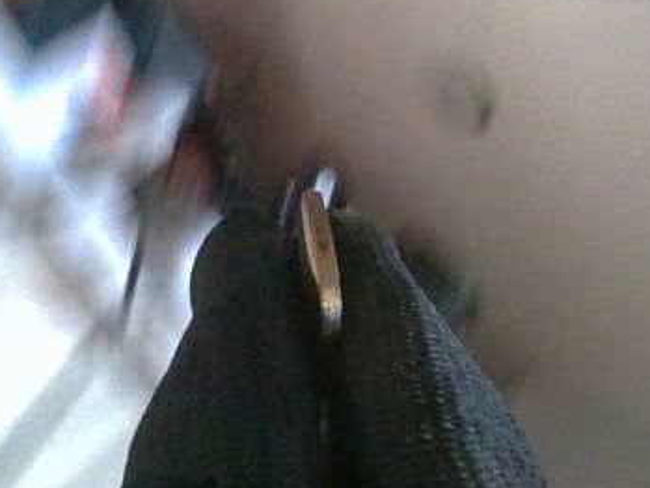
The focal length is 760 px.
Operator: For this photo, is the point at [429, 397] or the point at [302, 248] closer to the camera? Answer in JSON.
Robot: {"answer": "point at [429, 397]"}
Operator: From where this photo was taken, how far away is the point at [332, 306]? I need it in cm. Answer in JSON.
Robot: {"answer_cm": 7.5}
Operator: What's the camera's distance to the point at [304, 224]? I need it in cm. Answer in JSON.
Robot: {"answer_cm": 8.8}
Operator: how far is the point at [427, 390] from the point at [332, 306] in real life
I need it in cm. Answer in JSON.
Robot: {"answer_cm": 1.4}
